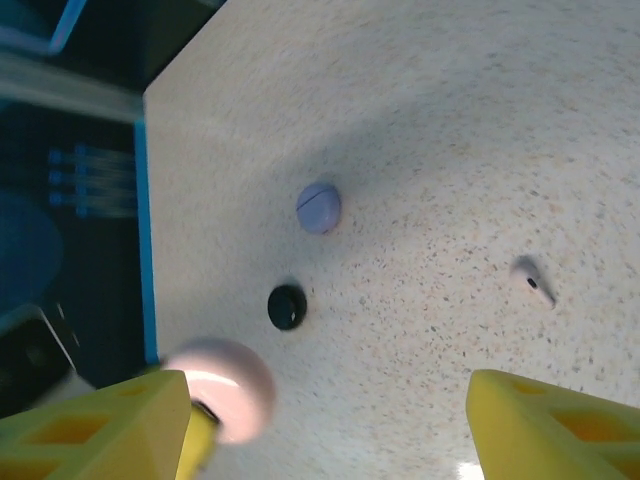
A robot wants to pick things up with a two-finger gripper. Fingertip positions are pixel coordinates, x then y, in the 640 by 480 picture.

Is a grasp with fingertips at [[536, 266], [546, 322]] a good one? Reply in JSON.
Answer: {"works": false, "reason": "slips"}

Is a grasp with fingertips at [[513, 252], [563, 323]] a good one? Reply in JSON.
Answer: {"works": false, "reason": "slips"}

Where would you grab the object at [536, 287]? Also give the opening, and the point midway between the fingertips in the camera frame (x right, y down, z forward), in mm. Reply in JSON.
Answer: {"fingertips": [[512, 317], [563, 252]], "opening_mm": 54, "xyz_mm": [140, 28, 252]}

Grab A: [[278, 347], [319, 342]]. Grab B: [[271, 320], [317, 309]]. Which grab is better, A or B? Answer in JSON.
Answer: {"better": "B", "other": "misses"}

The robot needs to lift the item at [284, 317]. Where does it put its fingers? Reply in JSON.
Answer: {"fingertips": [[287, 275], [295, 340]]}

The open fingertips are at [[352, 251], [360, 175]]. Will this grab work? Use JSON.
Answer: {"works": false, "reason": "misses"}

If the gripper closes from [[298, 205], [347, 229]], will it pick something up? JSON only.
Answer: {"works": true}

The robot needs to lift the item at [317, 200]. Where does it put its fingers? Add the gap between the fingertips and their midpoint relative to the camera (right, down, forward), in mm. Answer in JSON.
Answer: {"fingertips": [[319, 244], [328, 174]], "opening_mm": 69, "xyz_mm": [2, -34, 387]}

